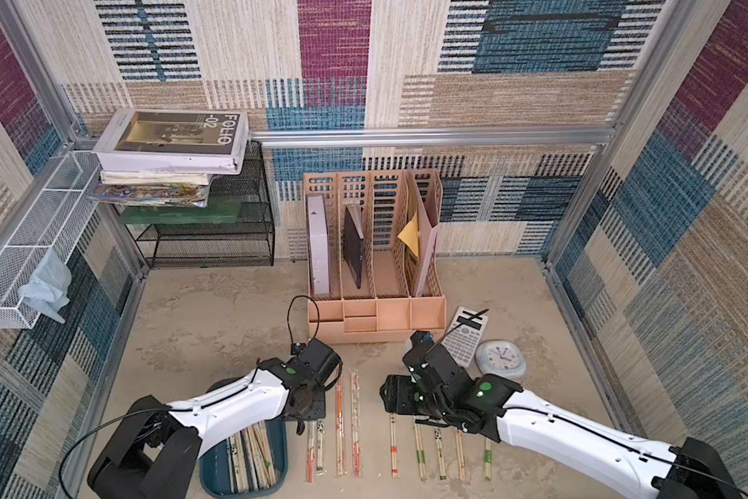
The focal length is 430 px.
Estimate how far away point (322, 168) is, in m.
1.056
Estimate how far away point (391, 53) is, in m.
0.841
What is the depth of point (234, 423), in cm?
54.8
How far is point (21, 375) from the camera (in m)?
0.801
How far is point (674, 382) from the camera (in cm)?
84.1
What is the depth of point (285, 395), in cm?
62.2
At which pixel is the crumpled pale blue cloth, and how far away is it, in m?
(48, 290), 0.676 m
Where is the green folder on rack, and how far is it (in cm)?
(220, 210), 104.9 cm
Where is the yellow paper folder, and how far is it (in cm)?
(408, 235), 91.9 cm
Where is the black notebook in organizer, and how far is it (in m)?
(352, 222), 1.070 m
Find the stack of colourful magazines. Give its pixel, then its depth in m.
(123, 189), 0.840 m
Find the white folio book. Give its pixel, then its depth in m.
(201, 142), 0.847 m
